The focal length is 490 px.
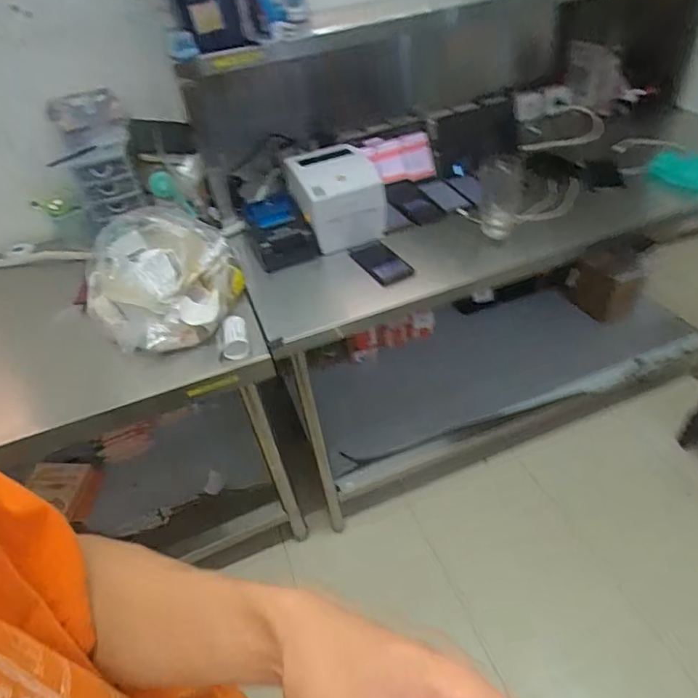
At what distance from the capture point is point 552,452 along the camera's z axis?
1669 mm

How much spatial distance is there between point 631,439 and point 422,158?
3.695 ft

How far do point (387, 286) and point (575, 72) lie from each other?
117.3 centimetres

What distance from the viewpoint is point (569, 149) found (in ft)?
5.044

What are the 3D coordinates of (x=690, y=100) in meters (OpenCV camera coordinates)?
(1.198, -0.871, 1.722)

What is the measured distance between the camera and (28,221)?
4.298 feet

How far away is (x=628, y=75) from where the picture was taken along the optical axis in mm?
1644

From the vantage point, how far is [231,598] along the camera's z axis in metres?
0.282

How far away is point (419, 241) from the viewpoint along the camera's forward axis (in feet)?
3.895

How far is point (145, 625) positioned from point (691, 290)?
1.900m

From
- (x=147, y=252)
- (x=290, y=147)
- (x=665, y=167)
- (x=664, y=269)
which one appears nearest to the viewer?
(x=147, y=252)

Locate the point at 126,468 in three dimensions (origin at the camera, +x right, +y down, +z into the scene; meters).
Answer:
(-0.660, 0.356, 1.471)

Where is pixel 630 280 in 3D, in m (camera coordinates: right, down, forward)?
(0.991, -0.240, 1.736)

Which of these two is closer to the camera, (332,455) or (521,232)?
(521,232)

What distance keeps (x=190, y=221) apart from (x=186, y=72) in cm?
31.2

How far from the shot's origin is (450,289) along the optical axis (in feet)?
3.314

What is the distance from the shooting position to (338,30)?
1068 millimetres

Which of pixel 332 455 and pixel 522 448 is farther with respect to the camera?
pixel 522 448

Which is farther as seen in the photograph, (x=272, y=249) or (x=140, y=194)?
(x=140, y=194)

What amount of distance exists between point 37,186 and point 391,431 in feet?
3.871

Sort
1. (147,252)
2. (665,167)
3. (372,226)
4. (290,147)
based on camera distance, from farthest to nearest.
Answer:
(290,147) → (665,167) → (372,226) → (147,252)

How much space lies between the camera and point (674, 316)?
170.5cm

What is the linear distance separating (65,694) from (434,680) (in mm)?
182
